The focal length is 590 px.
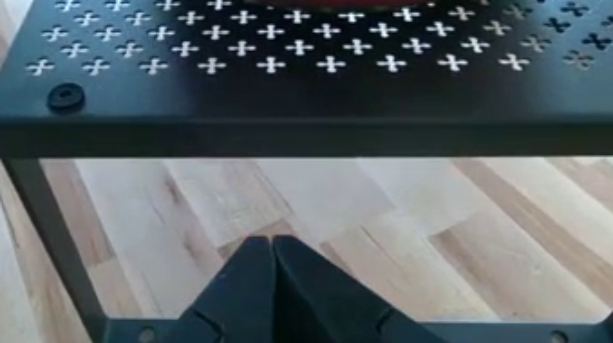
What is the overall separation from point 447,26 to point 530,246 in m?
0.15

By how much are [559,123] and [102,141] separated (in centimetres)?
11.1

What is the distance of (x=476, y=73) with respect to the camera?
15.7 cm

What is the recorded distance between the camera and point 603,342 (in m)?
0.26

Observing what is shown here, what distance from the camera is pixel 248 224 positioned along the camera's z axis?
0.947 ft

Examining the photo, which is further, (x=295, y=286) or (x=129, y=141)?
(x=129, y=141)

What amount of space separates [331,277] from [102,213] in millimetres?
229

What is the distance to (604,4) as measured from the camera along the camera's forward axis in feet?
0.59

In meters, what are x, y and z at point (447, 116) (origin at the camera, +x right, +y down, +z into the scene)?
(0.033, -0.013, 0.146)

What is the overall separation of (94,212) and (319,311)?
9.45 inches

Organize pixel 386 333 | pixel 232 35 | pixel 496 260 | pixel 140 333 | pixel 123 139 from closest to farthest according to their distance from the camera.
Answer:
pixel 386 333 → pixel 123 139 → pixel 232 35 → pixel 140 333 → pixel 496 260

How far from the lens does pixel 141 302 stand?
10.09 inches

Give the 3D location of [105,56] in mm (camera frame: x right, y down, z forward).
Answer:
(-56, -32, 157)

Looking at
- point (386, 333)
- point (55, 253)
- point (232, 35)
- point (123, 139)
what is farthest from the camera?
point (55, 253)

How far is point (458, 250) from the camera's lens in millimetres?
286

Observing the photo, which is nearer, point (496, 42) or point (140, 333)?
point (496, 42)

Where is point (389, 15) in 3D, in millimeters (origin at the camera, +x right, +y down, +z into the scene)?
(24, -46, 174)

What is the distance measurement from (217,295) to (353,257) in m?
0.20

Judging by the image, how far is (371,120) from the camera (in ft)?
0.48

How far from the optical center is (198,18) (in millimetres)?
171

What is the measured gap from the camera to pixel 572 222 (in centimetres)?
30.0

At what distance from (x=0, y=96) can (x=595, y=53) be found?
0.515ft
